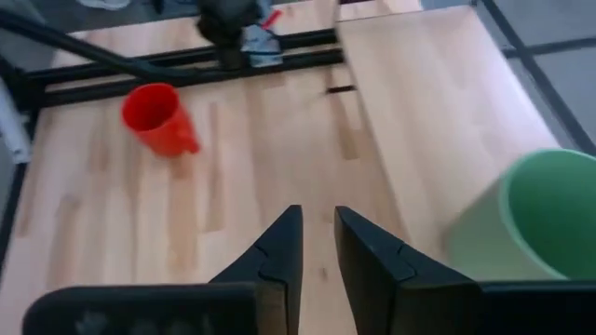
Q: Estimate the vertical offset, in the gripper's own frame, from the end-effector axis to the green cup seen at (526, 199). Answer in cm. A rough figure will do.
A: 5 cm down
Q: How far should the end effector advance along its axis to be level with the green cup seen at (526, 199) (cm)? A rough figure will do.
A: 11 cm
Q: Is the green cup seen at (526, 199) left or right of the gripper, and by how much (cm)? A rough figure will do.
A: 17 cm to the right
